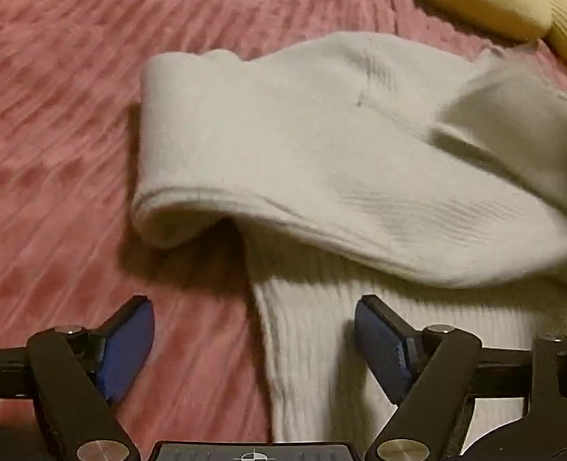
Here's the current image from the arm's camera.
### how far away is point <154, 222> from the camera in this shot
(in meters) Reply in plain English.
The camera is 0.176 m from point <154, 222>.

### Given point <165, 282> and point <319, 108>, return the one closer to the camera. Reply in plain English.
Point <165, 282> is closer.

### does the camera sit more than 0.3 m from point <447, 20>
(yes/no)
yes

